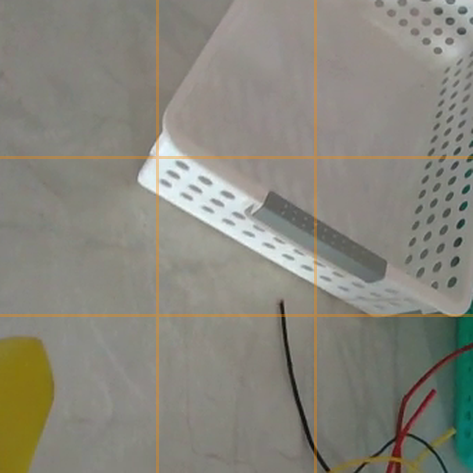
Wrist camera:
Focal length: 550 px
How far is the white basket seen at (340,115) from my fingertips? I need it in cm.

35.7 cm

